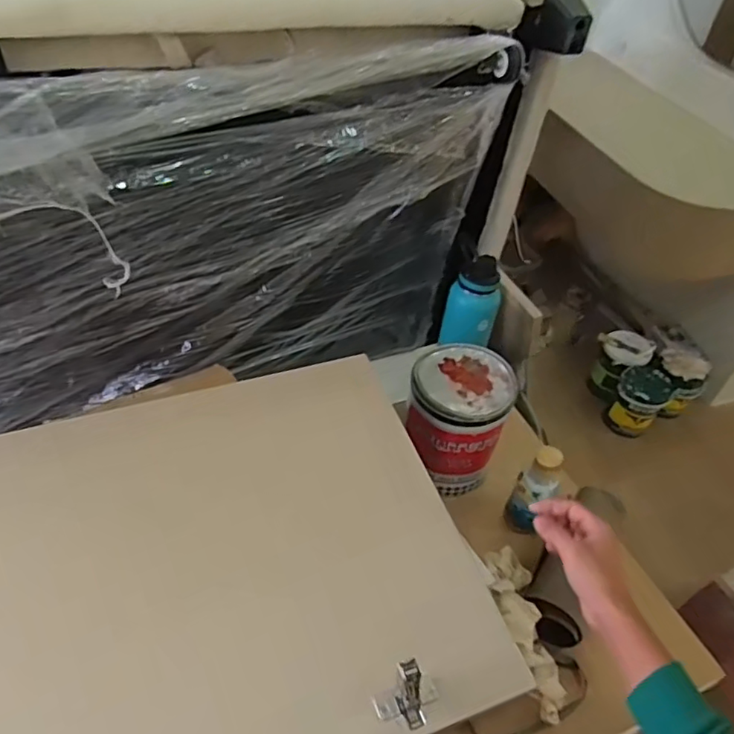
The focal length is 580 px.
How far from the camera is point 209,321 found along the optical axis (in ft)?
3.131

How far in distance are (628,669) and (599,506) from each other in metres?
0.335

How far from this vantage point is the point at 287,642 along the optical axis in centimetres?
88.9

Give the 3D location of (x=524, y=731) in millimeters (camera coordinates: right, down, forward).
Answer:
(199, 459, 729)

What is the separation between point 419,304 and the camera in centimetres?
112.2

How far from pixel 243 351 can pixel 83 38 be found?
503 millimetres

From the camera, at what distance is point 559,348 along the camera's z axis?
2.330 m

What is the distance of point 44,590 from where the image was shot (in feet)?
2.569

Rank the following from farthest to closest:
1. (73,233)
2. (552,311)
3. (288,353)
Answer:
(552,311)
(288,353)
(73,233)

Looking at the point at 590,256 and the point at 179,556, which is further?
the point at 590,256

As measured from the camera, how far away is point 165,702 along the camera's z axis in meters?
0.810

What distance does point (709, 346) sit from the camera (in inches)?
97.19

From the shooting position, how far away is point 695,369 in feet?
6.967

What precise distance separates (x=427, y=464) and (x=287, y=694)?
1.311 feet

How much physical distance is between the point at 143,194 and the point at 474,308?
1.790 ft

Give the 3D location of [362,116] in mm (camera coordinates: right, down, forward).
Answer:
(-6, -334, 781)

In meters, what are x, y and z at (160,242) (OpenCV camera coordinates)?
(-0.285, -0.172, 0.808)

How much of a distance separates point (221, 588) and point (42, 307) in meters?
0.490

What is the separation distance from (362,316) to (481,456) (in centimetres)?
35.6

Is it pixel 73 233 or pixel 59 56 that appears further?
pixel 73 233

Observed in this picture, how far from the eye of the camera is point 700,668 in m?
0.860

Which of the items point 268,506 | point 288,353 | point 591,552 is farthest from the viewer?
point 288,353

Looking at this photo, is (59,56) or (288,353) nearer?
(59,56)
